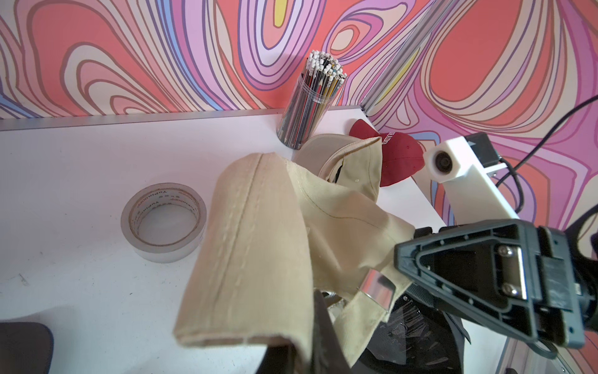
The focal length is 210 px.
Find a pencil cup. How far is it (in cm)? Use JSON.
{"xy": [310, 102], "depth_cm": 41.7}
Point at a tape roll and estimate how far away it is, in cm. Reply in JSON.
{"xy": [163, 194], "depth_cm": 30.6}
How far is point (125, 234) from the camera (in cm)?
25.5
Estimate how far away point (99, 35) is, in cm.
29.8
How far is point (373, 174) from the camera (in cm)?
49.5
